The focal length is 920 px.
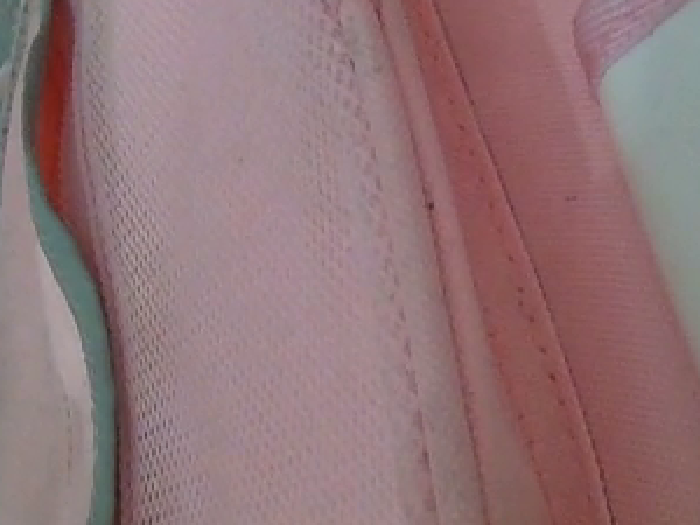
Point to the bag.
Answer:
(255,232)

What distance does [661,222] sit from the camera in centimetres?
10.5

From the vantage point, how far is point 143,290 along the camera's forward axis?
0.140m

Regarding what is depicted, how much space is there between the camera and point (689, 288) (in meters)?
0.102

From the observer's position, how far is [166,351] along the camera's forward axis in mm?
135
